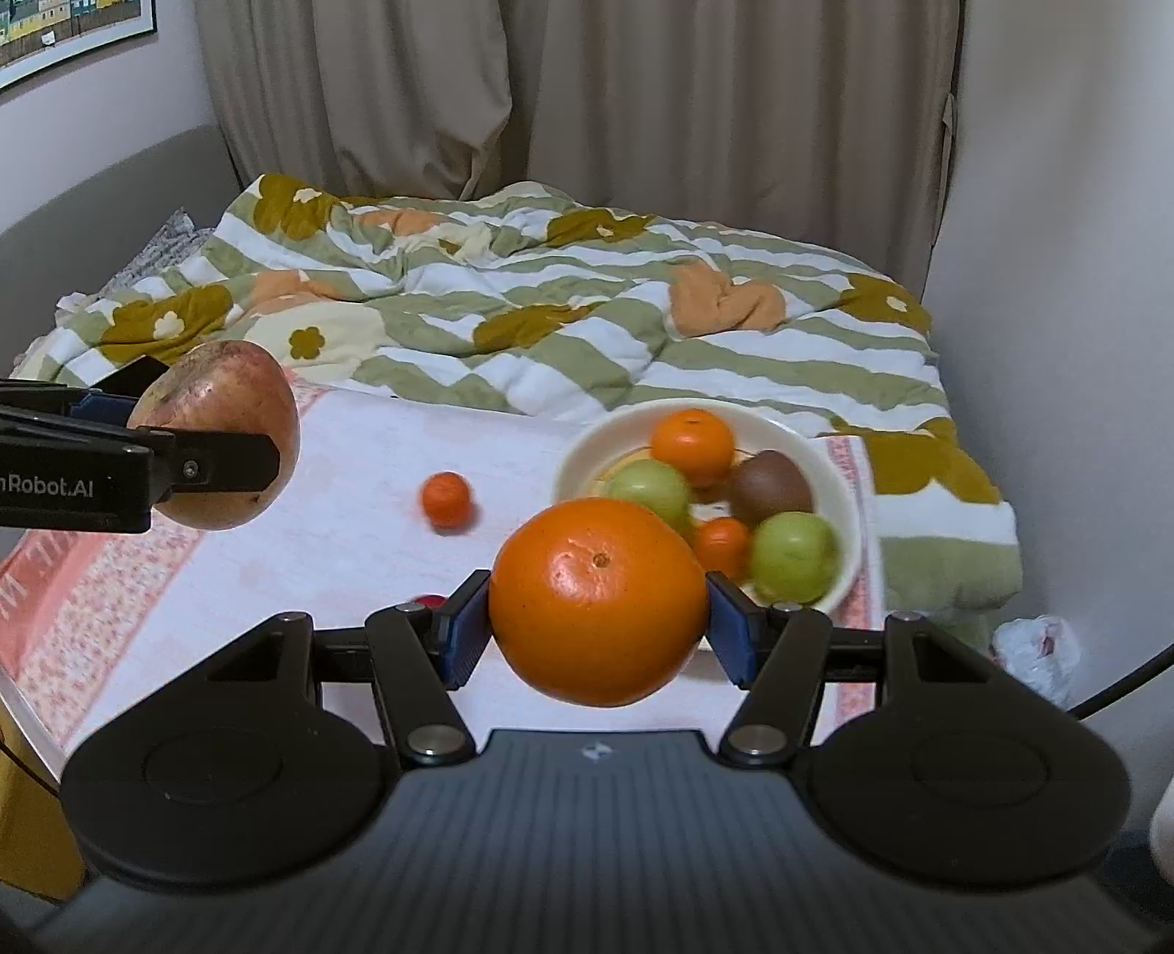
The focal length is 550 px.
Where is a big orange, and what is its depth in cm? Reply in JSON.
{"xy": [596, 594], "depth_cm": 11.2}
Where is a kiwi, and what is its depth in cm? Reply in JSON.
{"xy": [764, 485], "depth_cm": 33.6}
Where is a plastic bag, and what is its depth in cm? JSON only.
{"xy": [1037, 650], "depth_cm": 51.6}
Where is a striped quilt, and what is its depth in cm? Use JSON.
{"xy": [813, 332], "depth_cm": 88.2}
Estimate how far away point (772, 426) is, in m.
0.390
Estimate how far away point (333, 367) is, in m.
0.830
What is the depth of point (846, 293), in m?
0.979
